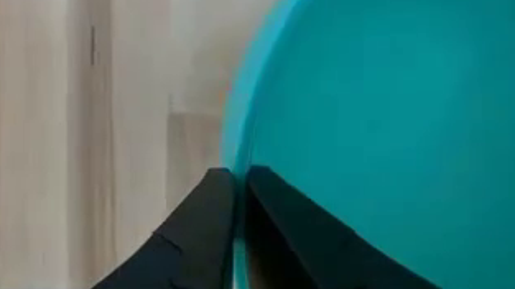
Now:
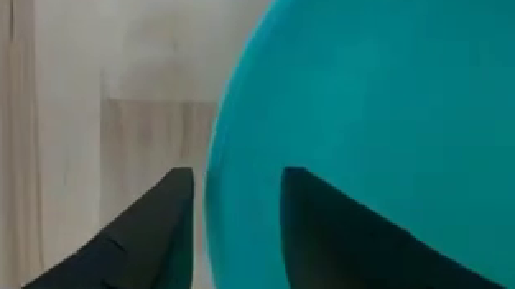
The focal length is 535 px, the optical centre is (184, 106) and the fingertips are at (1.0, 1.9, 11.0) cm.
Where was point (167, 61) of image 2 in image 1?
[224, 82]
